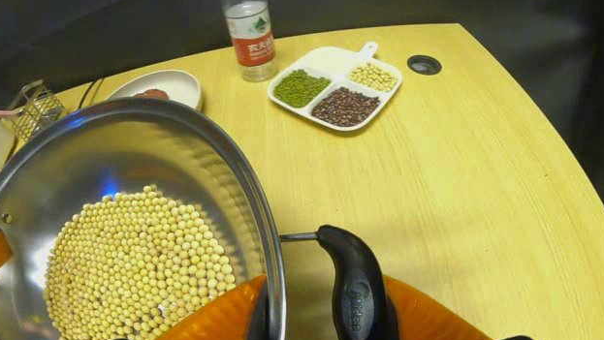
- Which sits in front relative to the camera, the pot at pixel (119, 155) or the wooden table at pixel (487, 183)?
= pot
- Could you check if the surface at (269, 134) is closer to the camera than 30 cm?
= no
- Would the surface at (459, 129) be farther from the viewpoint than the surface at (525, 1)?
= no
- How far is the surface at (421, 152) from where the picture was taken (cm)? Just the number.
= 32.8
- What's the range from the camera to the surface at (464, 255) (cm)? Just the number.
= 24.6
